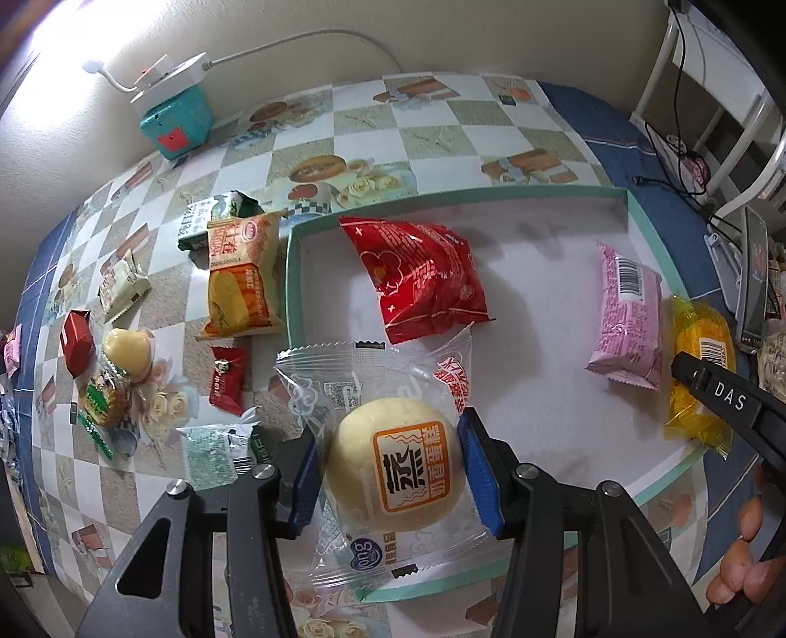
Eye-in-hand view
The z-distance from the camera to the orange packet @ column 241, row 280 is 0.166 m.
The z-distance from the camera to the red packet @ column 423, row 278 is 0.157 m.
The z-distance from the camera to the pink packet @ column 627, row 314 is 0.146 m.
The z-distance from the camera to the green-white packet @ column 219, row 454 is 0.141 m.
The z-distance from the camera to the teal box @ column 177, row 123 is 0.231 m.
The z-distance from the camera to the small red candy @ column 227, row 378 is 0.171 m.
